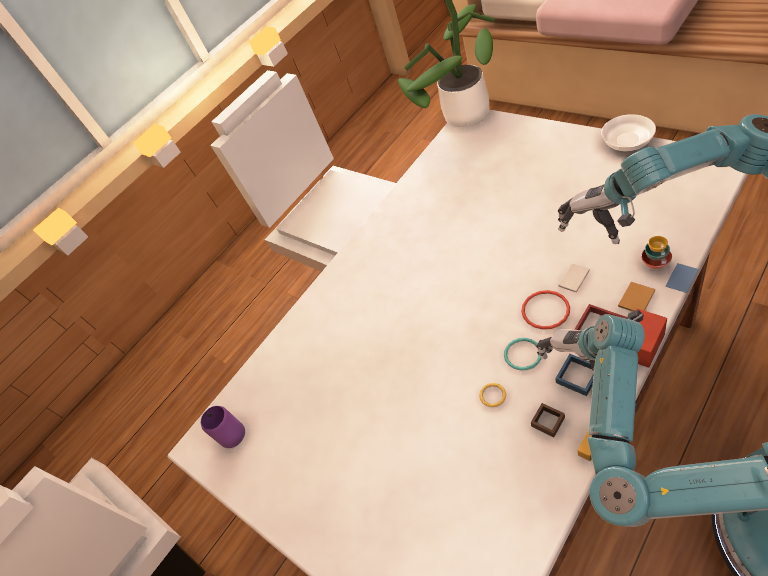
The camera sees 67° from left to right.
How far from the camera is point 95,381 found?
2.827m

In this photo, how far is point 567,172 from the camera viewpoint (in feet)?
5.706

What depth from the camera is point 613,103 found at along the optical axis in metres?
2.848

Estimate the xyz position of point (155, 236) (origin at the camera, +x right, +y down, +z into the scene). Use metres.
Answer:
(-1.120, -0.252, 2.830)

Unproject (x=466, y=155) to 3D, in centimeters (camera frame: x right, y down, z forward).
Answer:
(27.4, -44.0, 191.8)

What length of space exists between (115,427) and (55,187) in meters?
1.092

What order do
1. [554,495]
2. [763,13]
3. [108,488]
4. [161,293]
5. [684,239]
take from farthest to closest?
[161,293], [763,13], [108,488], [684,239], [554,495]

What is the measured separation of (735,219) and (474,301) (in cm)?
149.0

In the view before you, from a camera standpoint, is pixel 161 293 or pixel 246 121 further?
pixel 161 293

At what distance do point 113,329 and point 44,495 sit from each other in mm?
1603

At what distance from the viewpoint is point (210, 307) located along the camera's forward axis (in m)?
2.933

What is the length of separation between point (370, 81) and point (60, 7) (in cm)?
193.1

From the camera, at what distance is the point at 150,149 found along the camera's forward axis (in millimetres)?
2292

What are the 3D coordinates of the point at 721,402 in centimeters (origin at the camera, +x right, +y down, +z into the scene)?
(113.7, 38.6, 194.5)

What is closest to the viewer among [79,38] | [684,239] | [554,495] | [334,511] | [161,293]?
[554,495]

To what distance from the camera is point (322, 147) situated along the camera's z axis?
7.711 ft

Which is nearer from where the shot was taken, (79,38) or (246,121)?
(246,121)

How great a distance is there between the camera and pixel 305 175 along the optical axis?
2326mm

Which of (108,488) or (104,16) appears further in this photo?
(104,16)

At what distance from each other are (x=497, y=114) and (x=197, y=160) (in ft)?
5.204

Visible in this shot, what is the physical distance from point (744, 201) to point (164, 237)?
8.658ft

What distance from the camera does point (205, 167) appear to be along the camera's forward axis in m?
2.927

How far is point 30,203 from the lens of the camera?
2.253m
